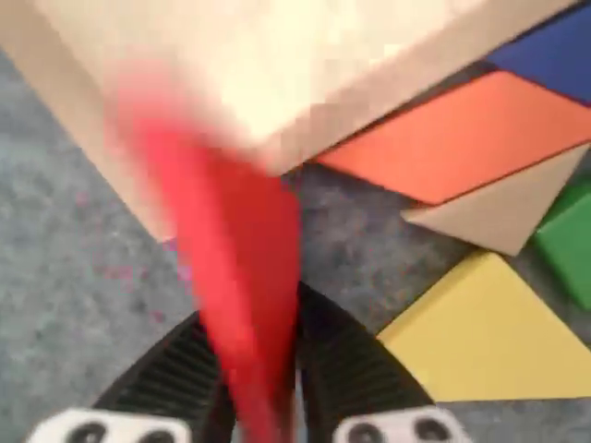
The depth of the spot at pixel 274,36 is 9.8 centimeters.
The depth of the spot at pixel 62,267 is 12.0 centimeters.
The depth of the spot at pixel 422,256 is 12.4 centimeters.
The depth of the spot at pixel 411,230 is 12.0 centimeters.
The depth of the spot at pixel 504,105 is 10.1 centimeters.
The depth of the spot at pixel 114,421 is 7.1 centimeters.
